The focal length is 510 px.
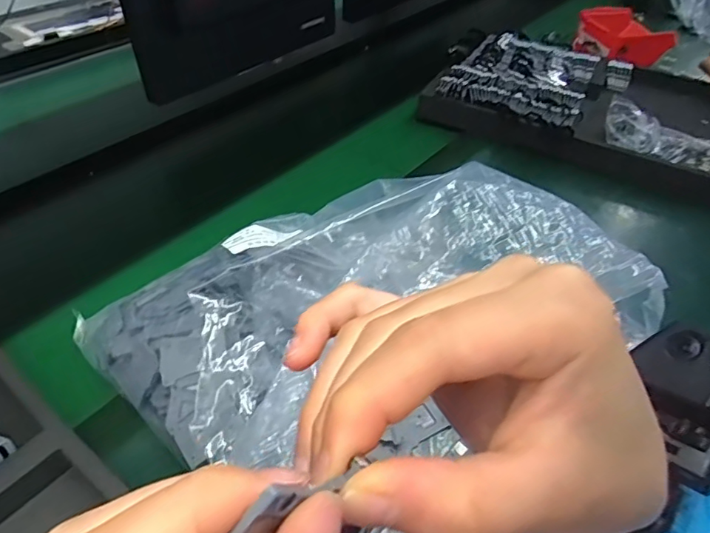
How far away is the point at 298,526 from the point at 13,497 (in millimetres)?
320

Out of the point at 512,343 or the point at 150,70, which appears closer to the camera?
the point at 512,343

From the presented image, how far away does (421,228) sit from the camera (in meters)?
0.29

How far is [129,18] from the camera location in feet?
1.92

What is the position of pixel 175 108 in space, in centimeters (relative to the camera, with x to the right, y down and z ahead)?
(-31.6, -27.8, 88.5)

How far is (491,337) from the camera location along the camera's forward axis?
0.11 metres

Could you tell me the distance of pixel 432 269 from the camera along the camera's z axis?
27.6 cm

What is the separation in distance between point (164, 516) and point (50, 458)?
312 mm

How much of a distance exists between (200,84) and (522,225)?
54.9cm

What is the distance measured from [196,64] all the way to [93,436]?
48.6 cm

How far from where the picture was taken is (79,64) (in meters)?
0.82

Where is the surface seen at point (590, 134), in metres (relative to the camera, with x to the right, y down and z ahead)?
(0.309, -0.173, 0.668)

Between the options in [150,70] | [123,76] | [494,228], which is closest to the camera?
[494,228]

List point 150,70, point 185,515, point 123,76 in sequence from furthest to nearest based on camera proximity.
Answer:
point 123,76
point 150,70
point 185,515

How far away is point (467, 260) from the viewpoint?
10.93 inches

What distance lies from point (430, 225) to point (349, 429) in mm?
197

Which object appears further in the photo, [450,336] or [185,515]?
[450,336]

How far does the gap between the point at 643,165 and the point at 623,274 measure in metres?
0.45

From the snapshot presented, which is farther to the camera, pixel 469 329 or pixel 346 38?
pixel 346 38

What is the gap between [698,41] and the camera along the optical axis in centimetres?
91.7

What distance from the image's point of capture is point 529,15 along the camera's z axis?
129.2 cm

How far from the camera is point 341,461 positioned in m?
0.10

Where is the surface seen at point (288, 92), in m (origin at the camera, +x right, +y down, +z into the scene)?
(-0.128, -0.331, 0.962)
